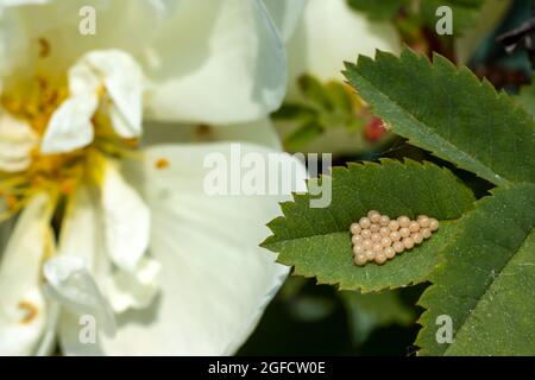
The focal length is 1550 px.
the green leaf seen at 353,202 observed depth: 5.4 inches
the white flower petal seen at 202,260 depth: 6.7 inches
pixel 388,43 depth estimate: 6.8 inches
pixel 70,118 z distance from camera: 6.3 inches
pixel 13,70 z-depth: 6.6 inches
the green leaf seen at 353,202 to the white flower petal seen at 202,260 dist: 1.4 inches
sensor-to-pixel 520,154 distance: 5.3 inches
